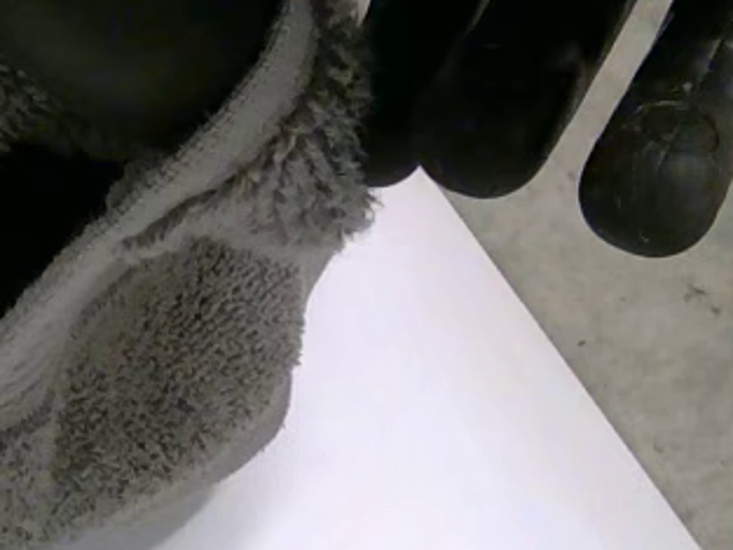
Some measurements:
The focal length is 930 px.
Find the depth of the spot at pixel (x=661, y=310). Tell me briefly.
It's roughly 664 millimetres from the lens.
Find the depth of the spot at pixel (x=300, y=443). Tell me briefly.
It's roughly 332 millimetres from the lens.
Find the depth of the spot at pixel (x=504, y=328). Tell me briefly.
It's roughly 635 millimetres from the lens.
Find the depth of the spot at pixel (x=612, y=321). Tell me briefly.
It's roughly 677 millimetres from the lens.
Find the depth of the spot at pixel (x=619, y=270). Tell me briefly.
It's roughly 668 millimetres from the lens.
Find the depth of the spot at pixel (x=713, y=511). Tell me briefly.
It's roughly 677 millimetres from the lens.
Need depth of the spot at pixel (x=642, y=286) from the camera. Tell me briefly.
Estimated at 665 millimetres.
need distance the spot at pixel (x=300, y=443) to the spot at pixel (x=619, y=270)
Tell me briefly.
They're about 400 millimetres apart.
